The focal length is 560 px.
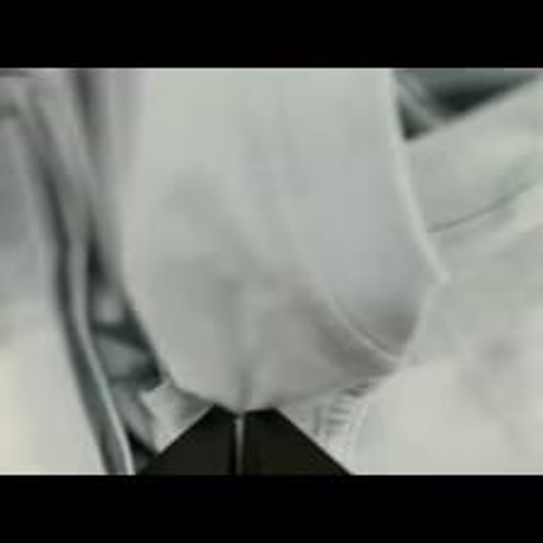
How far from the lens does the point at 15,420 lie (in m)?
0.259

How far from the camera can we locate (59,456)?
26.0 centimetres

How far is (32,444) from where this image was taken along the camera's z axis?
0.855 feet

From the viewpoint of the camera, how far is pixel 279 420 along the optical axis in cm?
16.7

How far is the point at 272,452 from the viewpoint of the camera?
145 millimetres

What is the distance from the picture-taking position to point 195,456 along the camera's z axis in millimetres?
139

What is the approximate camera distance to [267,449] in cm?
14.8

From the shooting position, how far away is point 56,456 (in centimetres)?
26.0

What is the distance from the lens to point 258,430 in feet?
0.533
